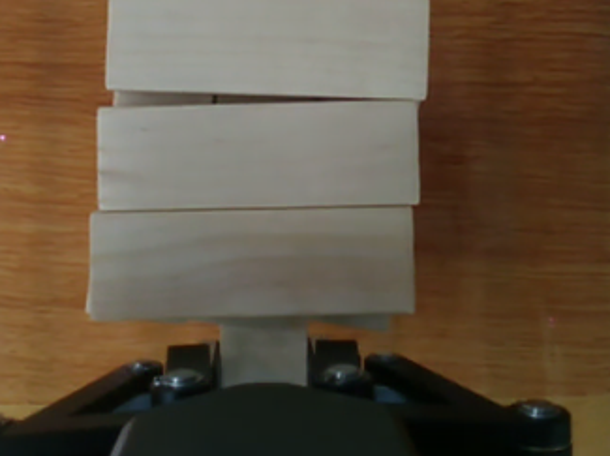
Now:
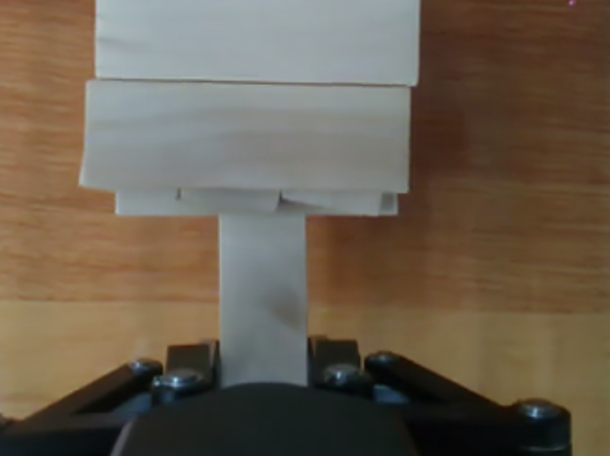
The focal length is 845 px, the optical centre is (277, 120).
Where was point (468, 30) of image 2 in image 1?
[467, 115]
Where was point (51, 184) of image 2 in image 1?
[57, 285]
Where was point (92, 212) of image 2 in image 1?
hidden
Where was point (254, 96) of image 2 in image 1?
[257, 222]
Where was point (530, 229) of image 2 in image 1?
[538, 311]
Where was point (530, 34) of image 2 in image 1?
[528, 116]
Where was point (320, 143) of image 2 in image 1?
[324, 266]
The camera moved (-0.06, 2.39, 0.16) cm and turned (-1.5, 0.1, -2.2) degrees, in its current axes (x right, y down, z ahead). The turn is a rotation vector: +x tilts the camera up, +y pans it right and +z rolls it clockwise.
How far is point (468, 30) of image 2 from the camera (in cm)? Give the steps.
Match in image 1: (467, 115)
Lens distortion: small
Without the rotation = (467, 115) rotated by (1.5, -0.1, 2.2) degrees = (466, 100)
Shift in y = 100 - 30 = 70 px
Pixels from centre = 100 - 120 = -20 px
Depth = (focal length * move down - pixels from centre * move ahead) / shift = (845 * 2.39 - (-20) * 0.16) / 70 = (2019.55 - (-3.2)) / 70 = 2022.75 / 70 = 28.9 cm
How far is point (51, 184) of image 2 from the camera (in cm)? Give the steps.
Match in image 1: (57, 285)
Lens distortion: small
Without the rotation = (57, 285) rotated by (1.5, -0.1, 2.2) degrees = (51, 254)
Shift in y = 254 - 184 = 70 px
Pixels from centre = 254 - 120 = 134 px
Depth = (focal length * move down - pixels from centre * move ahead) / shift = (845 * 2.39 - 134 * 0.16) / 70 = (2019.55 - 21.44) / 70 = 1998.11 / 70 = 28.5 cm
